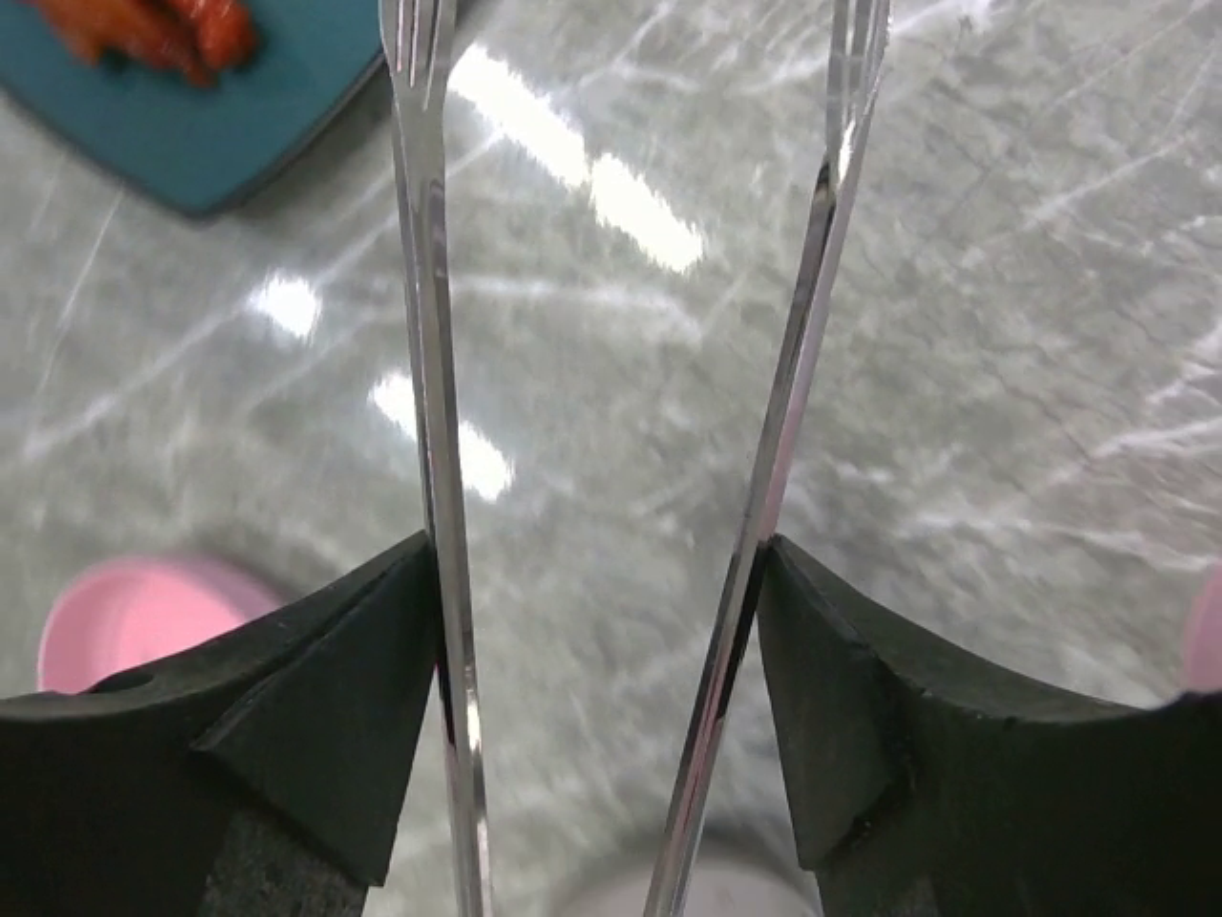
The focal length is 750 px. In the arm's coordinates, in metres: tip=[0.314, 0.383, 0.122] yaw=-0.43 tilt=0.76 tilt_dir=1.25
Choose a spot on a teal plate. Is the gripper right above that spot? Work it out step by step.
Teal plate: pixel (197, 148)
Going straight down, the gripper lands at: (643, 471)
Gap right in the image: about -0.138 m
Gap up in the image: about 0.103 m
Image right, in the arm's axes = (cos(yaw), sin(yaw)) = (cos(-0.43), sin(-0.43)) = (0.909, -0.417)
Image up, in the arm's axes = (-sin(yaw), cos(yaw)) = (0.417, 0.909)
Move = gap right * image right + gap up * image up = -0.138 * (0.909, -0.417) + 0.103 * (0.417, 0.909) = (-0.082, 0.151) m
New position = tip + move = (0.314, 0.383) + (-0.082, 0.151) = (0.232, 0.534) m
Length of the move = sqrt((-0.082)^2 + 0.151^2) = 0.172 m
Lined up (within 0.02 m)? 0.172 >= 0.02, so no
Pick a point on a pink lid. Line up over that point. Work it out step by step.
Pink lid: pixel (128, 612)
Going straight down, the gripper lands at: (643, 471)
Gap right in the image: about -0.187 m
Gap up in the image: about -0.055 m
Image right, in the arm's axes = (cos(yaw), sin(yaw)) = (cos(-0.43), sin(-0.43)) = (0.909, -0.417)
Image up, in the arm's axes = (-sin(yaw), cos(yaw)) = (0.417, 0.909)
Move = gap right * image right + gap up * image up = -0.187 * (0.909, -0.417) + (-0.055) * (0.417, 0.909) = (-0.193, 0.028) m
New position = tip + move = (0.314, 0.383) + (-0.193, 0.028) = (0.121, 0.411) m
Length of the move = sqrt((-0.193)^2 + 0.028^2) = 0.195 m
Lined up before moving (within 0.02 m)? 0.195 >= 0.02, so no
